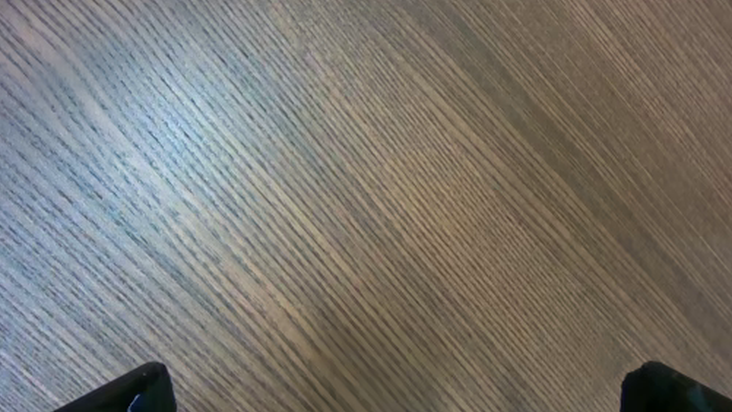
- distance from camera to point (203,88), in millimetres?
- 166 mm.
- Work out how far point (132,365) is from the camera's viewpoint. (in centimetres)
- 14.7 cm.
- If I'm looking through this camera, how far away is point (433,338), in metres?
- 0.170 m.
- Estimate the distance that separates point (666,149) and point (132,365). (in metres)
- 0.231 m.
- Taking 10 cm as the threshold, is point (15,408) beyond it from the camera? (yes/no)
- Yes.
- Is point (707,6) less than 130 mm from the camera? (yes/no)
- No.
